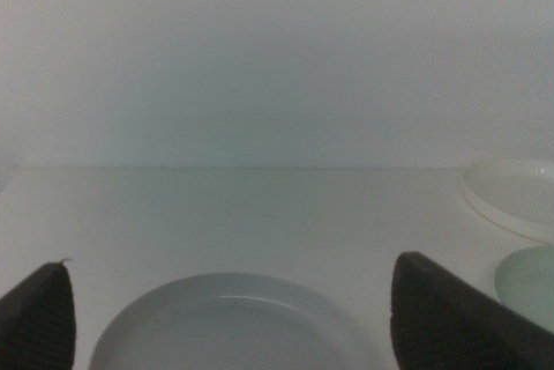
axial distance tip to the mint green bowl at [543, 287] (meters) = 0.260
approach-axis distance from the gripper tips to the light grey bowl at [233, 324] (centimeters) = 21.4
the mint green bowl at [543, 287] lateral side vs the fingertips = right
